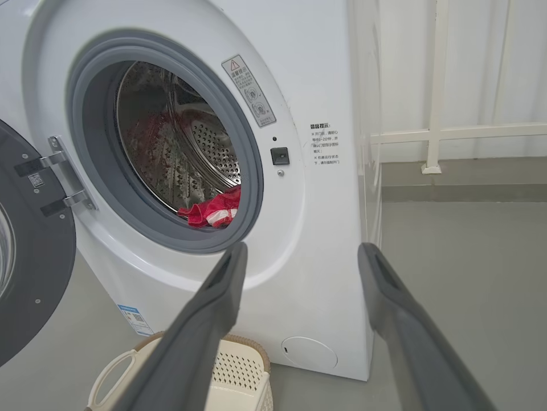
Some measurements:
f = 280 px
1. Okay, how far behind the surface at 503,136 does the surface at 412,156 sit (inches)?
6.9 in farther.
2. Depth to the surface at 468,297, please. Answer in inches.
Around 23.5 in.
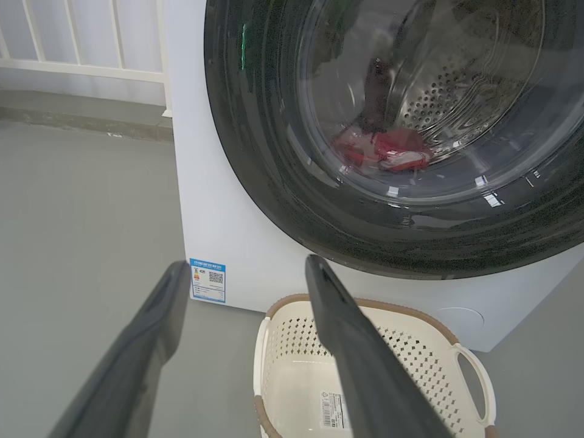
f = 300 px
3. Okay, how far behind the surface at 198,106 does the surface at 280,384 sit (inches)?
5.7 in farther.
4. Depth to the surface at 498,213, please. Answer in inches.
Around 14.4 in.
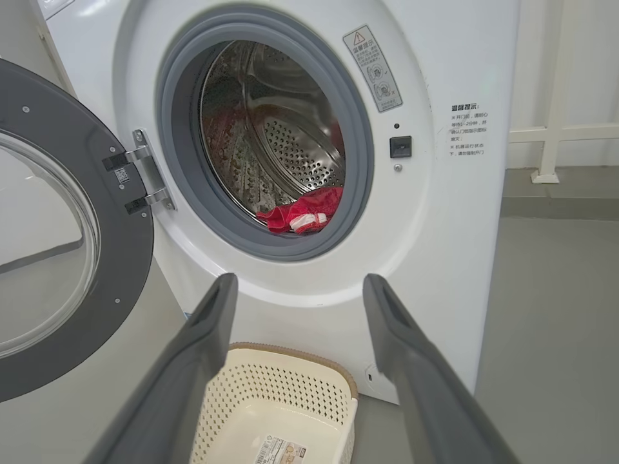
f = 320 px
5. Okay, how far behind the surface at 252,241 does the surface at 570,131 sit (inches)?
14.2 in farther.
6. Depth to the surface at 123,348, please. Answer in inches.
Around 30.4 in.
